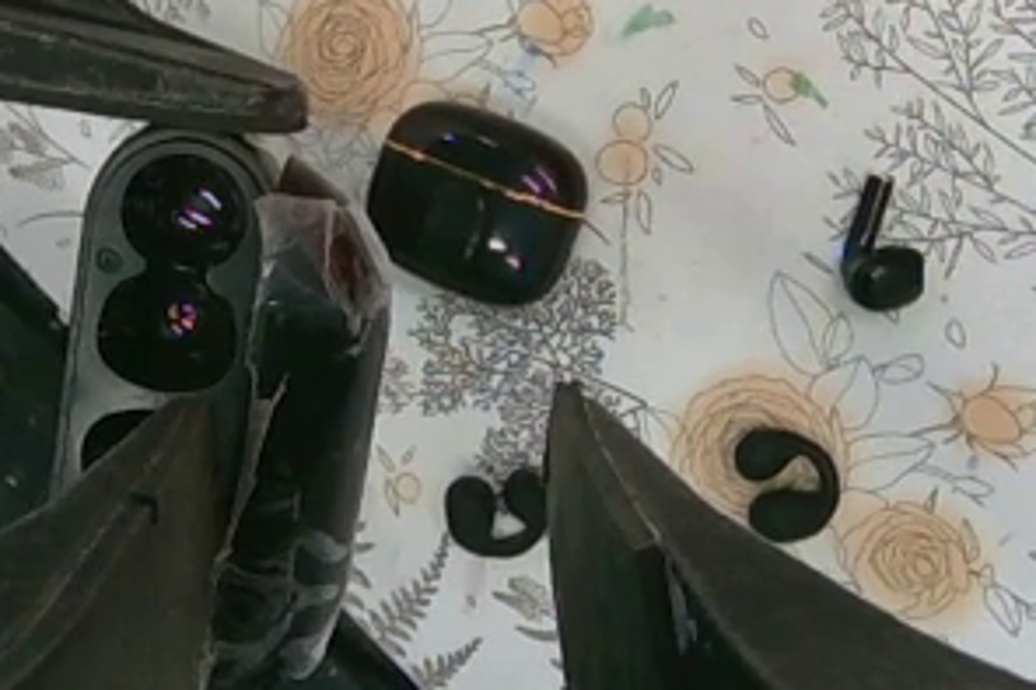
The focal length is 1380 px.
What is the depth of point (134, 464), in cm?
12.0
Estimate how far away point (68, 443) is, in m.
0.168
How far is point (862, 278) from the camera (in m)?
0.310
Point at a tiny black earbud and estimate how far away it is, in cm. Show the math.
Location: (887, 278)
Edge pixels: (882, 180), (882, 309)
Size in the image = 309 - 180 = 129 px
Physical size ≈ 3.0 cm
Depth = focal length * physical size / size in the image = 1380 * 3.0 / 129 = 32.1 cm
